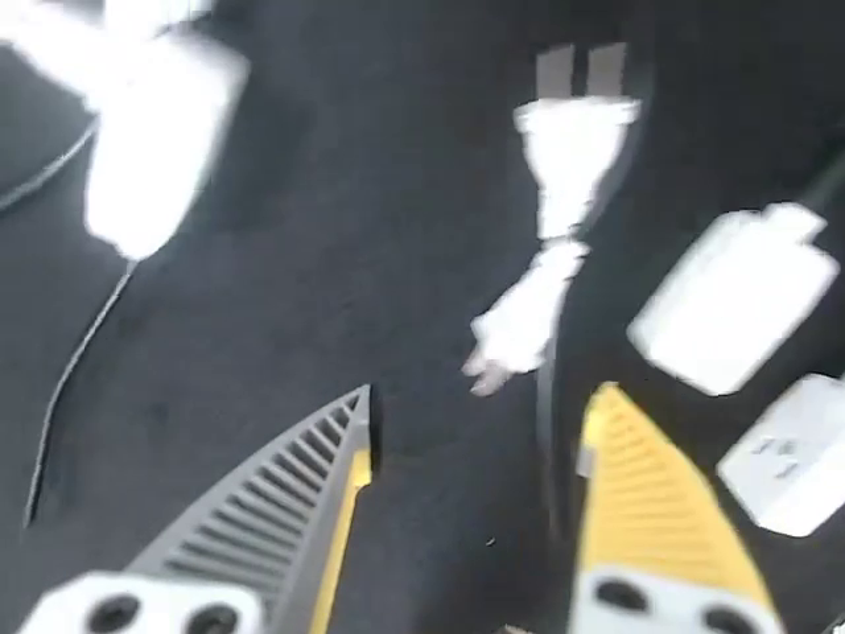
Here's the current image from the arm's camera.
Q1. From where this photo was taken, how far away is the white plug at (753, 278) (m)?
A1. Around 0.162 meters.

